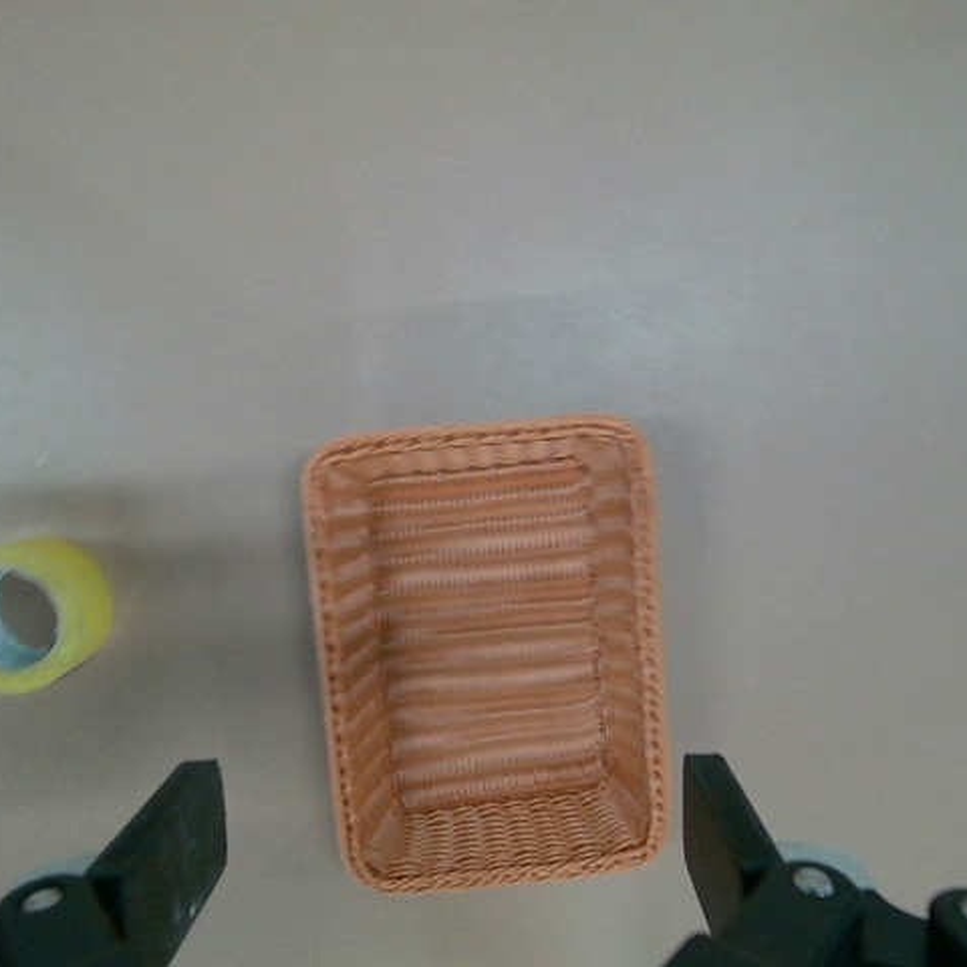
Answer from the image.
**Question:** How far in front of the end effector tip, along its axis, is the basket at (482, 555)?
a. 44.1 cm
b. 11.4 cm
c. 5.8 cm
d. 22.4 cm
**Answer:** a

